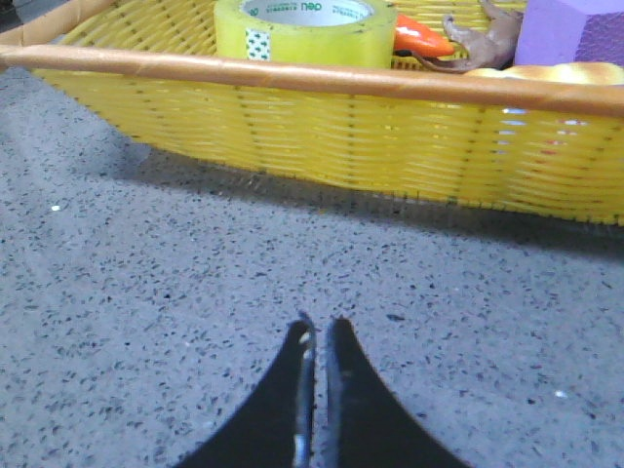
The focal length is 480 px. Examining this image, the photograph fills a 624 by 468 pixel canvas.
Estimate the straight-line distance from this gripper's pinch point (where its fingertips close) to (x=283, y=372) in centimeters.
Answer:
3.0

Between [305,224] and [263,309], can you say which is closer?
[263,309]

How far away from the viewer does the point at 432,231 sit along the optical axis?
21.5 centimetres

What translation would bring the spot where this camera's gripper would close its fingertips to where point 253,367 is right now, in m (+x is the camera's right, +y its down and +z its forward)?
(-0.021, 0.016, 0.042)

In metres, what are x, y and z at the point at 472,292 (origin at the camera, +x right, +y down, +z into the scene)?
(0.061, 0.027, 0.186)

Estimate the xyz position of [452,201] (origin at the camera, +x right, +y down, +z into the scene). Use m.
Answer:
(0.063, -0.010, 0.220)

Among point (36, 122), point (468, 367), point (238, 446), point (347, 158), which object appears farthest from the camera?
point (36, 122)

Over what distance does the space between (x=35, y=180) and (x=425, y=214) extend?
19.5cm

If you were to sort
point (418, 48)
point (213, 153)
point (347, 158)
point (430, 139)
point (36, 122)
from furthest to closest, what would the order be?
point (418, 48) > point (36, 122) > point (213, 153) > point (347, 158) > point (430, 139)

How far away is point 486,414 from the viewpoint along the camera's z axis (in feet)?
0.482

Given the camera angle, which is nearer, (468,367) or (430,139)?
(468,367)

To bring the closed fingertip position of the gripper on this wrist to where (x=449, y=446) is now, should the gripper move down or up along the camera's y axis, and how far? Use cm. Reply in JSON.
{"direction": "down", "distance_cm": 3.2}

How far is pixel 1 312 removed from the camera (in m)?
0.177

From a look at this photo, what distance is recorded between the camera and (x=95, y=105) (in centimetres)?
22.3

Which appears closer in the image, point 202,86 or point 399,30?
point 202,86

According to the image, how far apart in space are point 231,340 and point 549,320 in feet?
0.378

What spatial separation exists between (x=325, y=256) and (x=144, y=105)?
0.102 metres

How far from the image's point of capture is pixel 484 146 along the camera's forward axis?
0.590 ft

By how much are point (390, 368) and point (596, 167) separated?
104 mm

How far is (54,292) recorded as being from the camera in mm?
185

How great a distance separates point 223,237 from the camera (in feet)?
0.691

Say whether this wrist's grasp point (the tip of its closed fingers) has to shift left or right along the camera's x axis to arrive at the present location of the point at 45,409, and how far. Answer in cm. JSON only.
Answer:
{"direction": "left", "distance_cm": 8.4}

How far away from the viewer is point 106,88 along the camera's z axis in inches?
7.99

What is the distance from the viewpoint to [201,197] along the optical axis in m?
0.234

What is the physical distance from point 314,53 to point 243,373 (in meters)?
0.172

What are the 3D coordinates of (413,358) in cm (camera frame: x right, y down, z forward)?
(3.3, 4.6, 16.2)

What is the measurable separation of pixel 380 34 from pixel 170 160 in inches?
5.45
